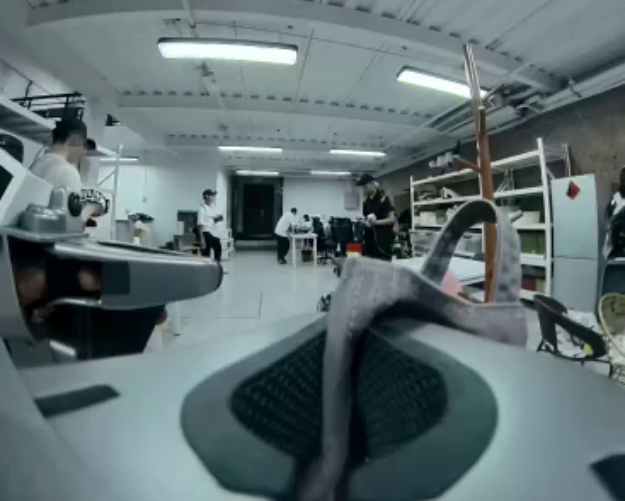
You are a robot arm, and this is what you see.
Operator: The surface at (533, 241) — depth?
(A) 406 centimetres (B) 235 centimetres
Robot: (B) 235 centimetres
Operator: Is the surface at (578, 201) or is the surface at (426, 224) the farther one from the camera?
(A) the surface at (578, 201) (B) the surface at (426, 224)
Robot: (B) the surface at (426, 224)
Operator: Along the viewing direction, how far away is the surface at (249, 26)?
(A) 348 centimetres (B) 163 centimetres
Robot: (B) 163 centimetres
